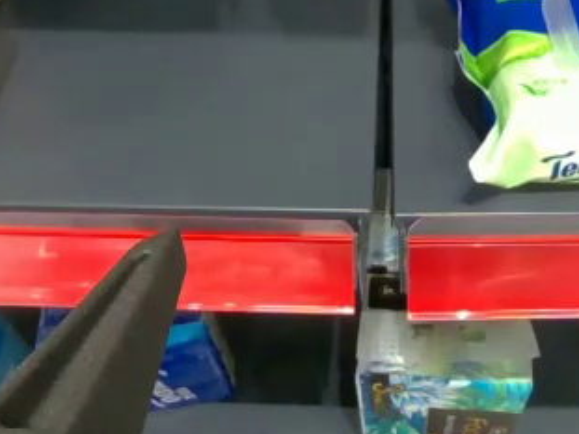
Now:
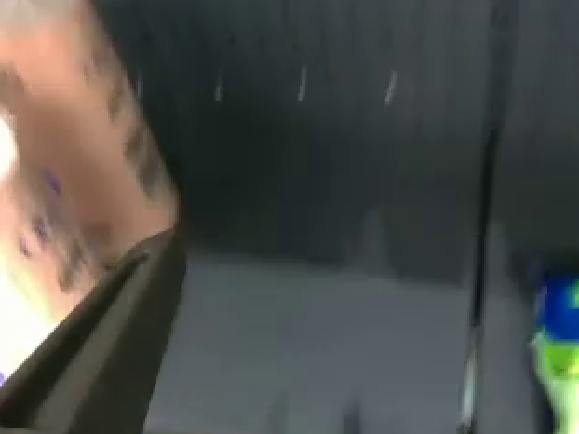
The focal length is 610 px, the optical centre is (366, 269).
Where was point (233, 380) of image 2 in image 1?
[80, 147]
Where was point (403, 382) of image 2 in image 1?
[300, 129]
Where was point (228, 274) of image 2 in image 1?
[72, 46]
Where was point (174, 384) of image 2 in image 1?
out of view
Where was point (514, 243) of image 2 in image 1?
out of view
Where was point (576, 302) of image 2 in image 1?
out of view
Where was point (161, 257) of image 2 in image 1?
on the gripper
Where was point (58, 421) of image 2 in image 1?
on the gripper
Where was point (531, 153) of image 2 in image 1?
out of view
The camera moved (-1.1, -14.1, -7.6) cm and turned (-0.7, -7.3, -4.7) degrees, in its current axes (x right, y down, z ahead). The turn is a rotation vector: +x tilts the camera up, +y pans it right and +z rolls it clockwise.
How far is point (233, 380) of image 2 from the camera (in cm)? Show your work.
Match in image 1: (80, 147)
Lens distortion: small
With the camera's turn undone = (80, 147) rotated by (0.7, 7.3, 4.7) degrees = (180, 126)
Disparity in y = 126 - 380 = -254 px
Pixels from centre = 126 - 269 = -143 px
Depth = (focal length × move down - pixels from centre × move ahead) / disparity = (610 × (-14.1) - (-143) × (-7.6)) / (-254) = (-8601 - 1086.8) / (-254) = -9687.8 / (-254) = 38.1 cm
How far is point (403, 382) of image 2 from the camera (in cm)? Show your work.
Match in image 1: (300, 129)
Lens distortion: small
With the camera's turn undone = (300, 129) rotated by (0.7, 7.3, 4.7) degrees = (390, 120)
Disparity in y = 120 - 382 = -262 px
Pixels from centre = 120 - 269 = -149 px
Depth = (focal length × move down - pixels from centre × move ahead) / disparity = (610 × (-14.1) - (-149) × (-7.6)) / (-262) = (-8601 - 1132.4) / (-262) = -9733.4 / (-262) = 37.2 cm
